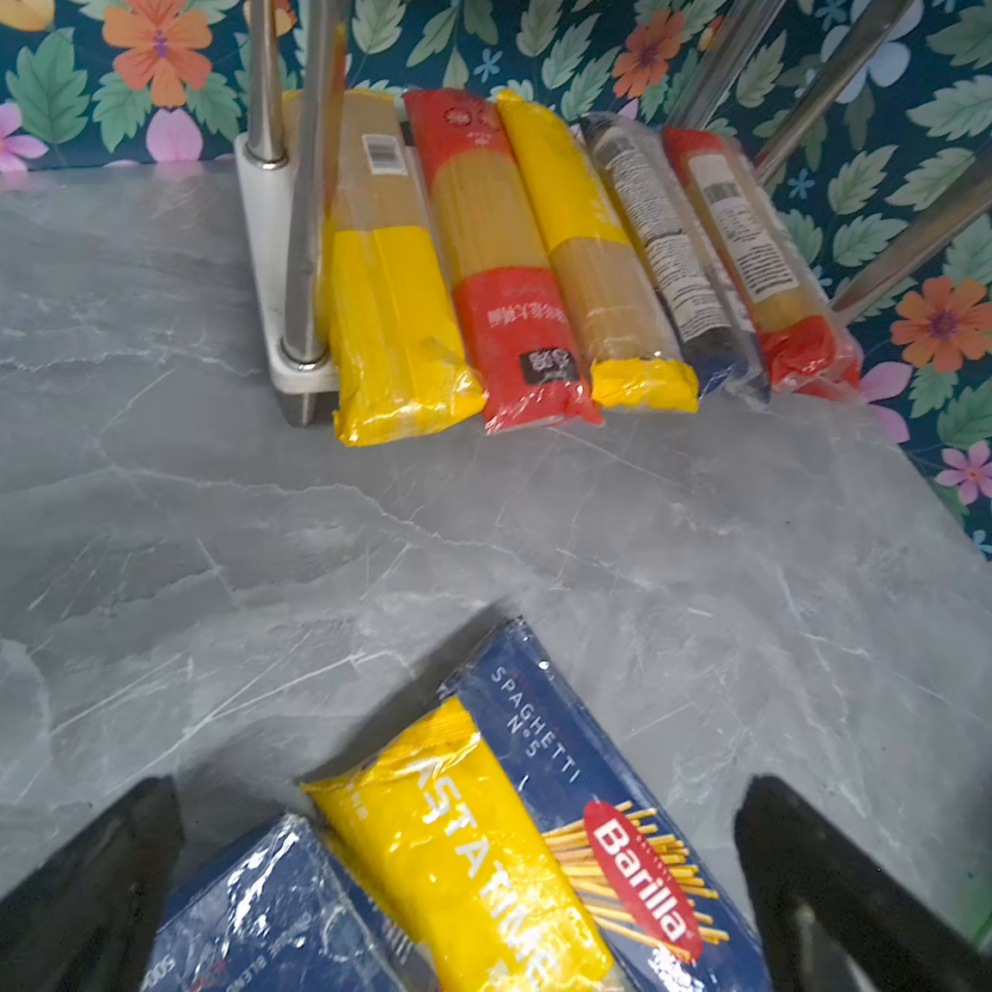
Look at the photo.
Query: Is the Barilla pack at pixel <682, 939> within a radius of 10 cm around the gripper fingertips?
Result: No.
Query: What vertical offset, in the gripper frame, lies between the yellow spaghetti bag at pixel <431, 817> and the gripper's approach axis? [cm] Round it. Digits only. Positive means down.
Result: 18
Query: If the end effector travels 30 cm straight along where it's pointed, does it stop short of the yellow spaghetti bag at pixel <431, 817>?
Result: No.
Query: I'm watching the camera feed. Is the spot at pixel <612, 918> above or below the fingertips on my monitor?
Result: Below.
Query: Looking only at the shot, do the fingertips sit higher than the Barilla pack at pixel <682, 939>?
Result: Yes.
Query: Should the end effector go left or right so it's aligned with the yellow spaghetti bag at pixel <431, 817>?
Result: left
